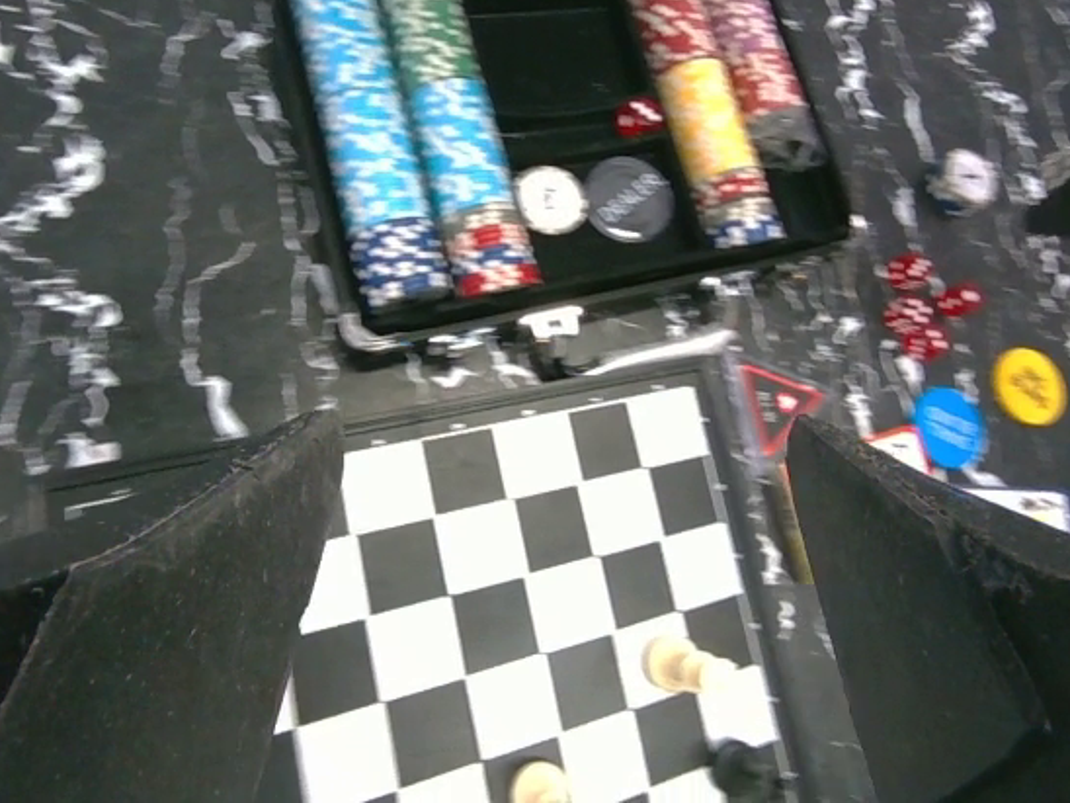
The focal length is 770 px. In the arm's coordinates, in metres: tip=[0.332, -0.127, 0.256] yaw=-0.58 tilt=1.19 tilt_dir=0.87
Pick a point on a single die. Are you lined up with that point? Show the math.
Single die: pixel (639, 116)
Going straight down, the gripper lands at: (422, 514)
Error right in the picture ≈ 0.105 m
Error up in the picture ≈ 0.222 m
Picture right, in the arm's axes = (cos(yaw), sin(yaw)) = (cos(-0.58), sin(-0.58)) = (0.836, -0.548)
Picture up, in the arm's axes = (-sin(yaw), cos(yaw)) = (0.548, 0.836)
Move = error right · picture right + error up · picture up = 0.105 · (0.836, -0.548) + 0.222 · (0.548, 0.836) = (0.209, 0.128) m
New position = tip + move = (0.332, -0.127) + (0.209, 0.128) = (0.541, 0.001) m
Length of the move = √(0.209² + 0.128²) = 0.245 m
Lined up (within 0.02 m)? 0.245 ≥ 0.02, so no
